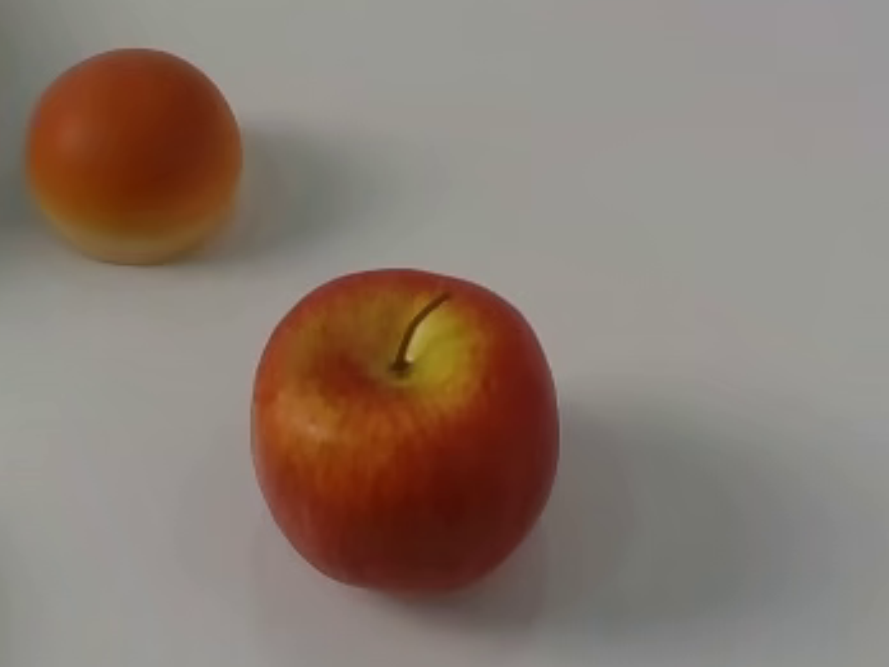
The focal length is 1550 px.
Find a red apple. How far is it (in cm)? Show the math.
Location: (404, 389)
Endpoints: (406, 269), (406, 591)
Apparent span = 591 - 269 = 322 px
Real span: about 8.0 cm
Distance from the camera = focal length * real span / apparent span = 1550 * 8.0 / 322 = 38.5 cm
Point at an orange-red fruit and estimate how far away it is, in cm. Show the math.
Location: (131, 136)
Endpoints: (29, 155), (241, 155)
Apparent span = 241 - 29 = 212 px
Real span: about 6.3 cm
Distance from the camera = focal length * real span / apparent span = 1550 * 6.3 / 212 = 46.1 cm
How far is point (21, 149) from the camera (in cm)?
52.0
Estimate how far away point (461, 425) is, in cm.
36.3
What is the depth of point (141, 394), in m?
0.45
